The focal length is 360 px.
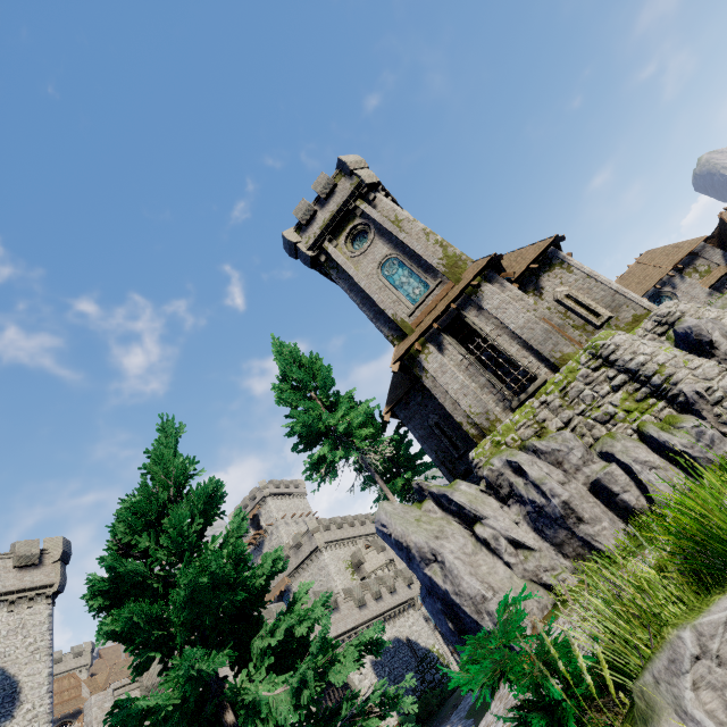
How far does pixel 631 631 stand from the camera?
3131 millimetres

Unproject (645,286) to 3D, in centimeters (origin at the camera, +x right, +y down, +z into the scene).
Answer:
(2407, -654, 3100)

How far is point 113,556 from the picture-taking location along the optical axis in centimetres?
717

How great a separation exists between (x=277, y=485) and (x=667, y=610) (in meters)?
71.9

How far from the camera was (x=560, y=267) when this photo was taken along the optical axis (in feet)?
59.5

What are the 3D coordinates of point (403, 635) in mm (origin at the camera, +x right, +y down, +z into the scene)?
(4195, 28300, 37812)

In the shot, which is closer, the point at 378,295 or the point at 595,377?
the point at 595,377

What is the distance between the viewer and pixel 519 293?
15.9m

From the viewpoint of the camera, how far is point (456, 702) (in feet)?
85.4

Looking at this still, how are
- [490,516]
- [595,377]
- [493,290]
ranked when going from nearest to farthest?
[490,516] → [595,377] → [493,290]

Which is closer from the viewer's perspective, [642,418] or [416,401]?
[642,418]

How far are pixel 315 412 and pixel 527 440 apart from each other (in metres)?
9.91

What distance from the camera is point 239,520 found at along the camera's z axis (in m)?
8.84

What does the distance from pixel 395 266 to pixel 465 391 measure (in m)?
8.56

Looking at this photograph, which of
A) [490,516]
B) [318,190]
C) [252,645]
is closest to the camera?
[252,645]

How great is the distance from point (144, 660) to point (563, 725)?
21.9 feet

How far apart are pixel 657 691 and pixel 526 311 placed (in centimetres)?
1439

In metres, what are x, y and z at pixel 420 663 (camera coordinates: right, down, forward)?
(5.76, 30.14, 36.47)

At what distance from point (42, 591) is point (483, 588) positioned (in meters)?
31.9

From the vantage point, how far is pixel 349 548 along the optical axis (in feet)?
177

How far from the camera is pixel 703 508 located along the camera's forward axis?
313 centimetres

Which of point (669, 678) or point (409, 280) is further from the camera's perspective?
point (409, 280)

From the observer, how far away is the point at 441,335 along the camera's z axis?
17656 millimetres
